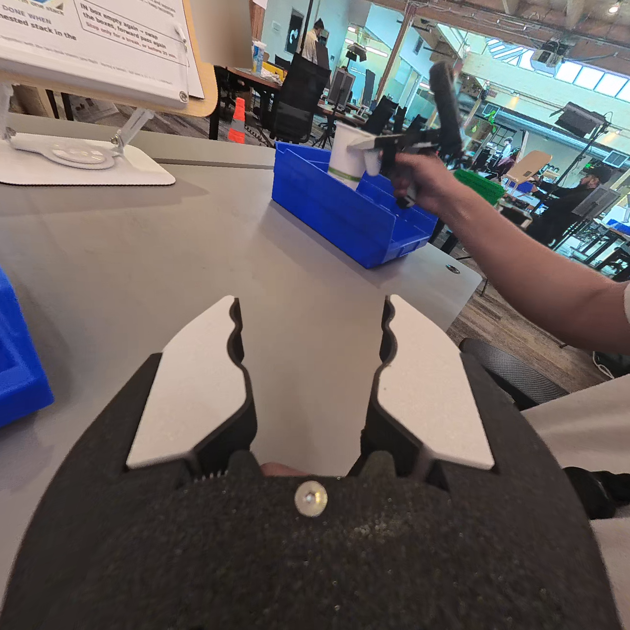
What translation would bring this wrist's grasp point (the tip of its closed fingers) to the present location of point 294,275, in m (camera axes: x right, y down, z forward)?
(-0.028, -0.047, 0.232)

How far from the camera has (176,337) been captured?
0.313ft

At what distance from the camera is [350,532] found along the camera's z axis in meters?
0.04

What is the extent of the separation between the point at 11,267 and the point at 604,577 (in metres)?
0.38

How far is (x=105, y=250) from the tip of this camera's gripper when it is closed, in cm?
27.8

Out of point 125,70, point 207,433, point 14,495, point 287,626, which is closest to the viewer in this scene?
point 287,626

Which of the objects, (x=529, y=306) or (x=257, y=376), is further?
(x=529, y=306)

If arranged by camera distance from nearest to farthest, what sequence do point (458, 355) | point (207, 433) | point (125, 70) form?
point (207, 433) < point (458, 355) < point (125, 70)

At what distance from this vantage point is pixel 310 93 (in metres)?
2.59

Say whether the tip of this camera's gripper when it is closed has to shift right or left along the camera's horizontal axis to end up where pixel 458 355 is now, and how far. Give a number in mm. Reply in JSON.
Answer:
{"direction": "right", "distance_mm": 49}

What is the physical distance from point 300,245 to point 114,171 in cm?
30.8

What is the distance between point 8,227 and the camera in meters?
0.27

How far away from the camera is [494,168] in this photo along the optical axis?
11.737 feet

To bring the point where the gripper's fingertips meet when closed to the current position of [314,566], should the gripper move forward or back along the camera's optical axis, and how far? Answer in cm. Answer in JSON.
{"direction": "back", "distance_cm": 10.2}

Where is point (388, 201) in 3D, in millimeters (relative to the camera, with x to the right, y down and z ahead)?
(163, -251, 588)

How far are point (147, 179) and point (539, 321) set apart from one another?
2.221 feet

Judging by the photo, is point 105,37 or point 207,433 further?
point 105,37

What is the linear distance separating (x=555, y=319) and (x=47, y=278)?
0.64 meters

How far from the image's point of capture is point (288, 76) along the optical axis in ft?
7.80

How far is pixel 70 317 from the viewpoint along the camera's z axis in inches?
8.70

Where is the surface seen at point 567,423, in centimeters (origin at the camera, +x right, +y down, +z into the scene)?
(26.2, 11.3, 27.5)

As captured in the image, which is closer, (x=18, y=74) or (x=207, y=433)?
(x=207, y=433)

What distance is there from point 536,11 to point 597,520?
8187mm

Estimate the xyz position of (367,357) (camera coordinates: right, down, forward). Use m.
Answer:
(0.060, 0.049, 0.303)

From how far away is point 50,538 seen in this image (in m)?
0.05

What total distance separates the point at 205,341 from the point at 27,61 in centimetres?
37.5

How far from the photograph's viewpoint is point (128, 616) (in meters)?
0.04
